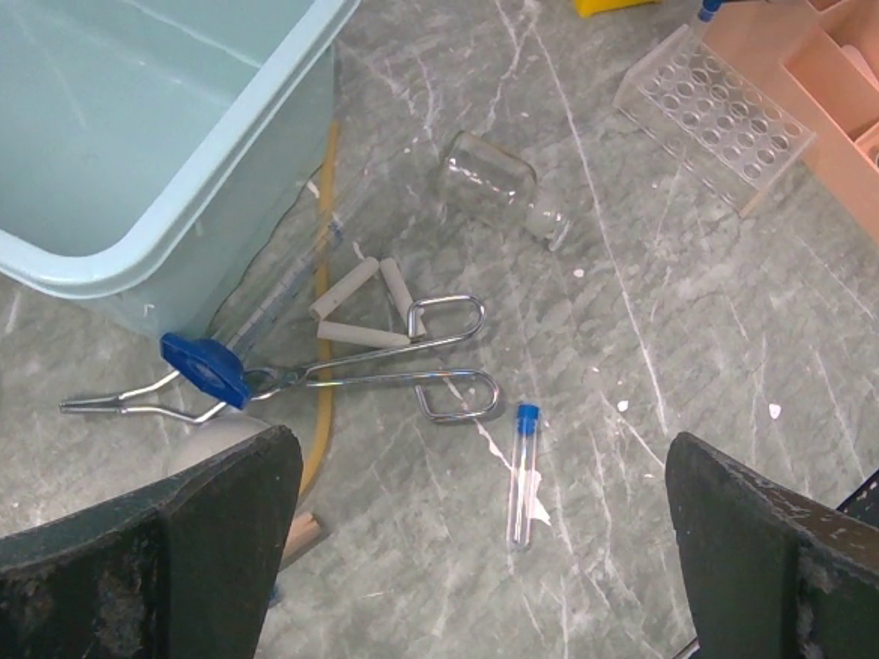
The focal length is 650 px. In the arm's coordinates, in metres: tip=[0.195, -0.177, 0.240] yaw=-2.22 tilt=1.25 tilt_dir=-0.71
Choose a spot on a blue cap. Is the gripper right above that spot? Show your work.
Blue cap: at (529, 413)
Going straight down, the gripper lands at: (417, 538)
Gap right in the picture ~ 0.061 m
Gap up in the picture ~ 0.073 m
Picture right, in the arm's axes = (cos(yaw), sin(yaw)) = (cos(-2.22), sin(-2.22)) = (-0.605, -0.797)
Picture up, in the arm's axes = (-sin(yaw), cos(yaw)) = (0.797, -0.605)
Move = gap right * picture right + gap up * picture up = 0.061 * (-0.605, -0.797) + 0.073 * (0.797, -0.605) = (0.021, -0.093) m
Target = tip + move = (0.195, -0.177) + (0.021, -0.093) = (0.216, -0.270) m
Length of the move = sqrt(0.021**2 + (-0.093)**2) = 0.095 m
Lined up (within 0.02 m)? 0.095 >= 0.02, so no
